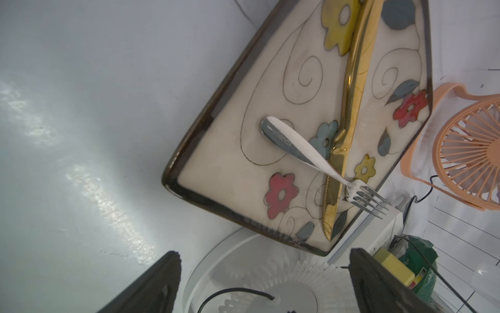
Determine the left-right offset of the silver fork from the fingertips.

Around 4.7 inches to the right.

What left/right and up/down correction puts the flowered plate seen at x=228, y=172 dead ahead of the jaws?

It needs 0.7 inches to the left and 1.1 inches up.

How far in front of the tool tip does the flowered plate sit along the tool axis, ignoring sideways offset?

Close to 1.4 inches.

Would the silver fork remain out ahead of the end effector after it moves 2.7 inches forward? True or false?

True.

